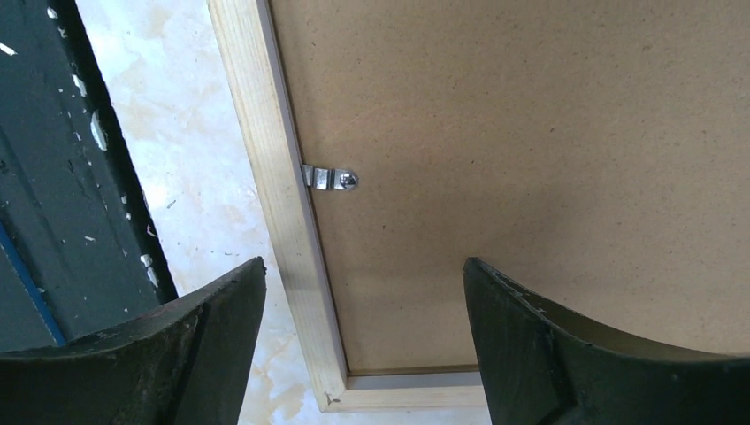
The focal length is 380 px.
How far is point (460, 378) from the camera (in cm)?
17.1
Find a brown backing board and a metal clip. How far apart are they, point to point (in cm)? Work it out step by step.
Brown backing board: at (535, 123), depth ≈ 12.8 cm
Metal clip: at (324, 179), depth ≈ 14.1 cm
Difference in the image plane ≈ 7.5 cm
Depth difference = 14.1 - 12.8 = 1.3 cm
Straight-line distance = √(difference in the image plane² + depth difference²) = √(7.5² + 1.3²) = 7.6 cm
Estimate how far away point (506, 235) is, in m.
0.146
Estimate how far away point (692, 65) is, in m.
0.116
